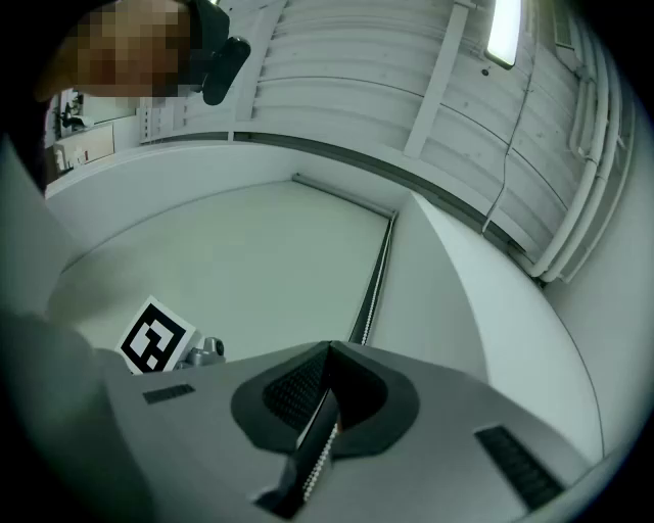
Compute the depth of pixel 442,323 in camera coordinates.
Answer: 4.8 inches.
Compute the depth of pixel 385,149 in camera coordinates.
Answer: 34.8 inches.
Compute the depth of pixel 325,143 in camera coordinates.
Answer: 47.0 inches.
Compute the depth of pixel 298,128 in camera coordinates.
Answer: 40.2 inches.
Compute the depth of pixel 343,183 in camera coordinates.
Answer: 39.8 inches.
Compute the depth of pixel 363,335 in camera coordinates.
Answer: 11.9 inches.
